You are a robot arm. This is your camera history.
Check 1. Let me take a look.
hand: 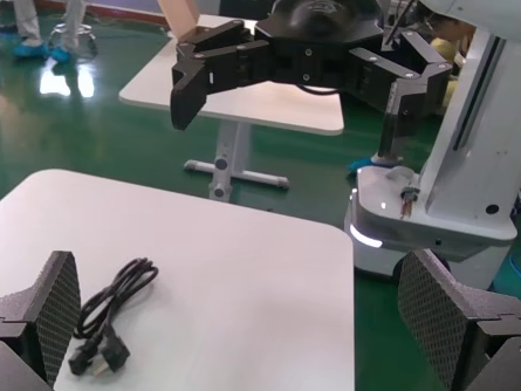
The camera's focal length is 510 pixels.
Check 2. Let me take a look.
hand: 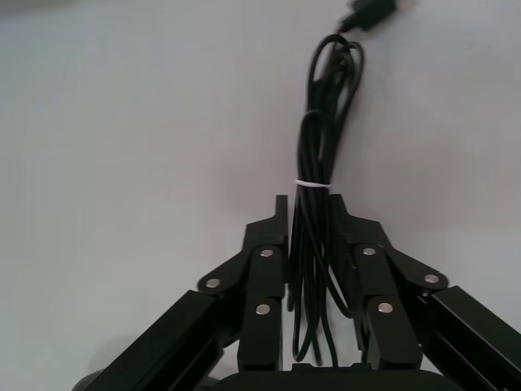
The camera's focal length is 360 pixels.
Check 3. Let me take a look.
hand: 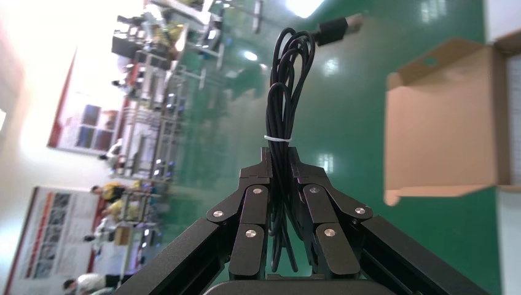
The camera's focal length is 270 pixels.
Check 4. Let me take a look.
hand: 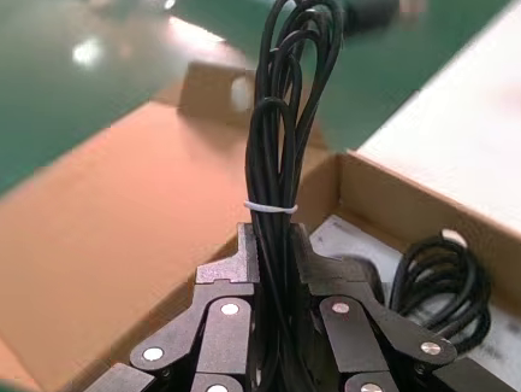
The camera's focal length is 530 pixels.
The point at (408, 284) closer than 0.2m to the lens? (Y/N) N
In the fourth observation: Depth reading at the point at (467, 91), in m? 0.46m or so.
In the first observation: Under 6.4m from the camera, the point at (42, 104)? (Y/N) Y
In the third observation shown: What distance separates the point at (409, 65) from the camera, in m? About 0.52m.
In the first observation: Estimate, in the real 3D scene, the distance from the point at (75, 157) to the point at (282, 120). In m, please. It comes to 1.78m.
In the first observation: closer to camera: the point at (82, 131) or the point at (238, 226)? The point at (238, 226) is nearer the lens.
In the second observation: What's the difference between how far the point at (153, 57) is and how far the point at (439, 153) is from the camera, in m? The point at (153, 57) is farther by 0.04m.
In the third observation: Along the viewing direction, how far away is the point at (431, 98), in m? Approximately 0.51m.
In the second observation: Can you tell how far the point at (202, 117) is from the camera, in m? Somewhere near 0.19m.
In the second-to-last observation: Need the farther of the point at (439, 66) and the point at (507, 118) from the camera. The point at (439, 66) sits farther back.
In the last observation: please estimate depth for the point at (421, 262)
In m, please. It's about 0.33m away.
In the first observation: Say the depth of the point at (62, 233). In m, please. The depth is 0.77m.
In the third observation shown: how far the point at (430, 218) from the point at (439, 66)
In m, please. About 0.29m apart.
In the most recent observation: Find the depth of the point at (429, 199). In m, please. Estimated at 0.34m.
